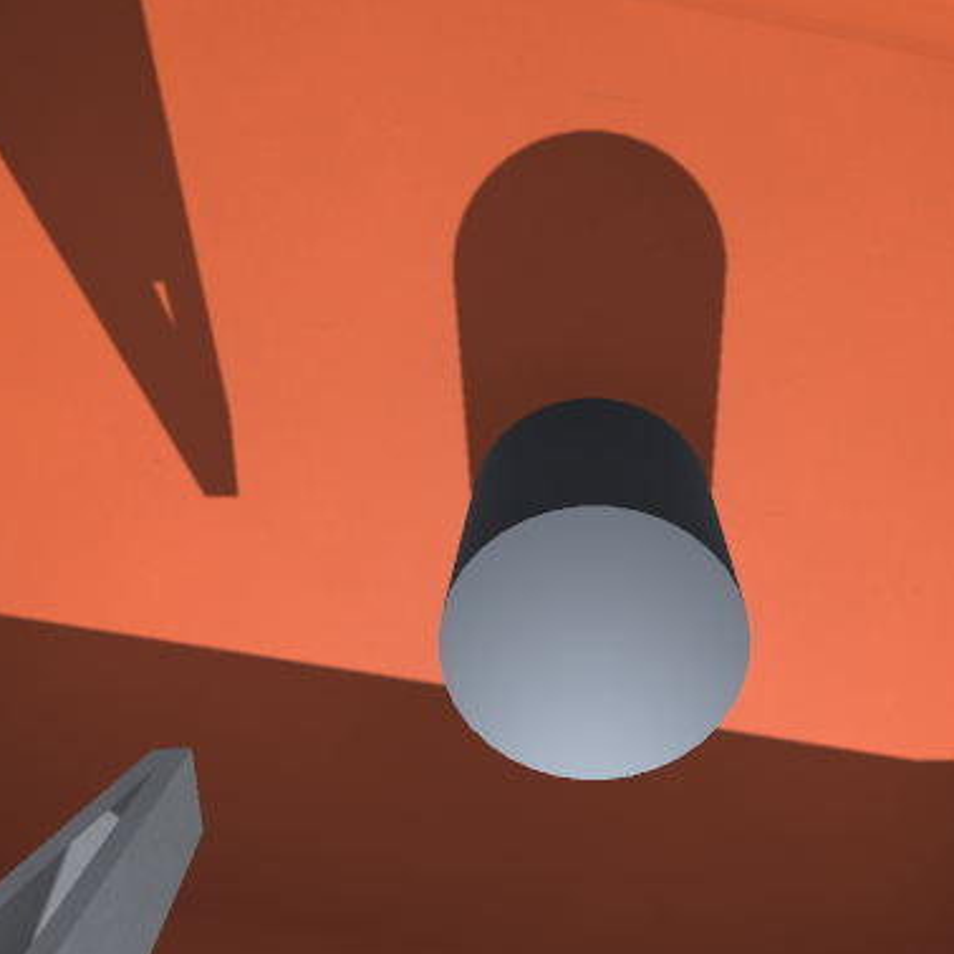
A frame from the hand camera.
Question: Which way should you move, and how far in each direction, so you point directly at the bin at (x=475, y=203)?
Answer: left: 22 millimeters, up: 52 millimeters

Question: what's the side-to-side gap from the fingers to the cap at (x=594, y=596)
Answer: left: 9 millimeters

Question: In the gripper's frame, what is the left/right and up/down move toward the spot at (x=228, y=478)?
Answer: left: 51 millimeters, up: 21 millimeters

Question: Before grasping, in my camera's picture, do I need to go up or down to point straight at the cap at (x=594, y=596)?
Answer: up

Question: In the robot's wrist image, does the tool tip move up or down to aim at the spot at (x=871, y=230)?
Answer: up

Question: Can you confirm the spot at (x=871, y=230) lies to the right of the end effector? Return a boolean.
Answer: true

